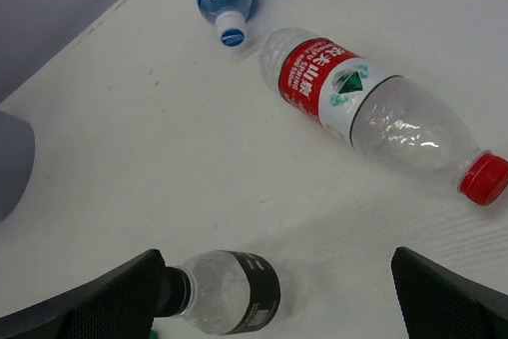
- Compared to the red label, is the bottle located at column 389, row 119 more to the left or to the right in this photo?
= right
- Moving the red label toward the bottle: up or down, as seen in the picture?
= down
- With the gripper camera view in mind, would the bottle be wider than 3 centimeters? Reply YES or NO.
= YES
